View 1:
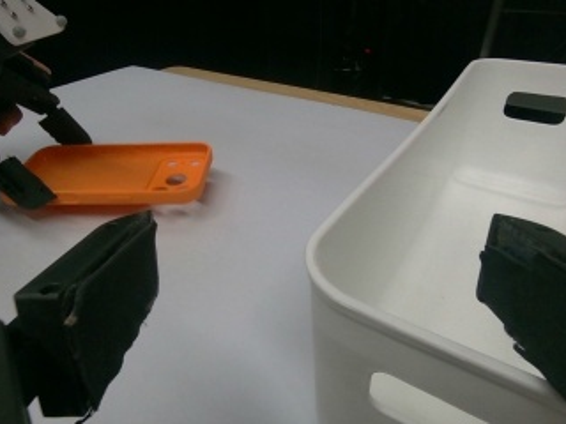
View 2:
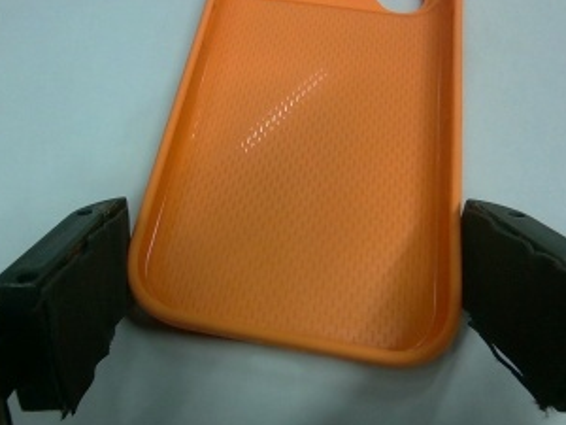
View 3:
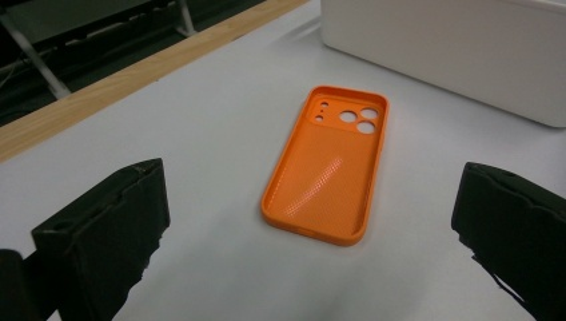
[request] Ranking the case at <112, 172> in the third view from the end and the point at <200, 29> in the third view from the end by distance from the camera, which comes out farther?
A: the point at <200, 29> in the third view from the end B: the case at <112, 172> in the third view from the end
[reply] A
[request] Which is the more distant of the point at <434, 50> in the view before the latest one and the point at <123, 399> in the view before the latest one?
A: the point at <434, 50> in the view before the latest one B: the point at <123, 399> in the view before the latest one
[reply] A
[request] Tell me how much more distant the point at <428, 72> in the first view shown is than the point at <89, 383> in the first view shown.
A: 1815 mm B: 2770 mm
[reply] A
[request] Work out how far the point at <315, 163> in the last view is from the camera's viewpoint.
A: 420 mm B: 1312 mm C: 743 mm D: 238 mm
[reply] D
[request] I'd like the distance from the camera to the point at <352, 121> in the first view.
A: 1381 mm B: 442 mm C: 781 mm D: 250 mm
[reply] B
